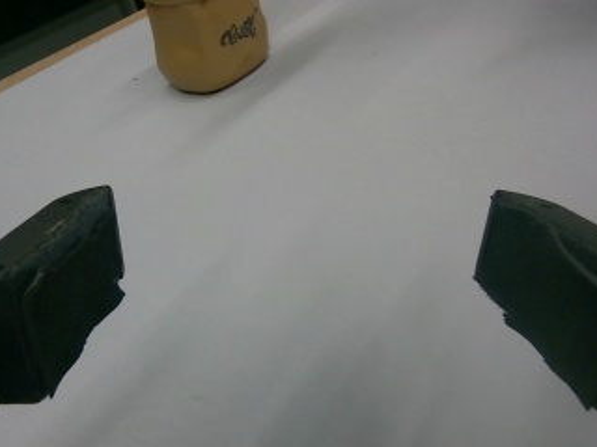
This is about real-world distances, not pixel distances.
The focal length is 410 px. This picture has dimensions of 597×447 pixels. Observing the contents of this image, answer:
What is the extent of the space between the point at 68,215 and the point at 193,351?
3.39 inches

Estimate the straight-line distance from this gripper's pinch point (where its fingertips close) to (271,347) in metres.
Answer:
0.06

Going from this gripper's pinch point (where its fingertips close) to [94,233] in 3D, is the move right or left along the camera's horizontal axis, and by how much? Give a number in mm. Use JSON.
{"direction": "left", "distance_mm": 44}

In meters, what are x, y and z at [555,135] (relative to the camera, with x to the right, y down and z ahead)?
(0.126, -0.044, 0.207)

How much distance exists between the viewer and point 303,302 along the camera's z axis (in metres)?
0.16

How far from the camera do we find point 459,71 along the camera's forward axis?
0.26m

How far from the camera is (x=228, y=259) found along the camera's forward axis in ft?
0.58

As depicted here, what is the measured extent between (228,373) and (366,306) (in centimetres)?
5.5

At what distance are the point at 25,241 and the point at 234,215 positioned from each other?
0.424 feet

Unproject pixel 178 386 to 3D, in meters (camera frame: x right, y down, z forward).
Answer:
(-0.042, 0.057, 0.138)

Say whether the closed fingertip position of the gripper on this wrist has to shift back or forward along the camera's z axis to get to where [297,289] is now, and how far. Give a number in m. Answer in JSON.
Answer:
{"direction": "forward", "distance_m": 0.049}

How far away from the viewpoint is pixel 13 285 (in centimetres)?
5.9

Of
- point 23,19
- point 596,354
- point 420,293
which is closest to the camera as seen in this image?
point 596,354

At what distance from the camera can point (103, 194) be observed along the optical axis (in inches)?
3.41

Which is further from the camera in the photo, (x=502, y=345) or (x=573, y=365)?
(x=502, y=345)

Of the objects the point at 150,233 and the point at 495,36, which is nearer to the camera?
the point at 150,233

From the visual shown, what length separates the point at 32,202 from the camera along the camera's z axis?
0.23 metres

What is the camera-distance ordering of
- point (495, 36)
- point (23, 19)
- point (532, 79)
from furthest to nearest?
1. point (23, 19)
2. point (495, 36)
3. point (532, 79)

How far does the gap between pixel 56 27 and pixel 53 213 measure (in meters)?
1.83

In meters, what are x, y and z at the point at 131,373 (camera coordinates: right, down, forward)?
(-0.061, 0.055, 0.144)

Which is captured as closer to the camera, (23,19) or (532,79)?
(532,79)

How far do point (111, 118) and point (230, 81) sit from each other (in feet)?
0.30

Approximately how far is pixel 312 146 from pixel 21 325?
183 millimetres

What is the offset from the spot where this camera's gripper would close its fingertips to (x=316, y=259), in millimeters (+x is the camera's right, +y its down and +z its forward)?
(5, 13, 58)

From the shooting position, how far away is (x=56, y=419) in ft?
0.44

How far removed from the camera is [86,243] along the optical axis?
7.7 cm

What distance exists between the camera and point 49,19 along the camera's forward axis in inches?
57.76
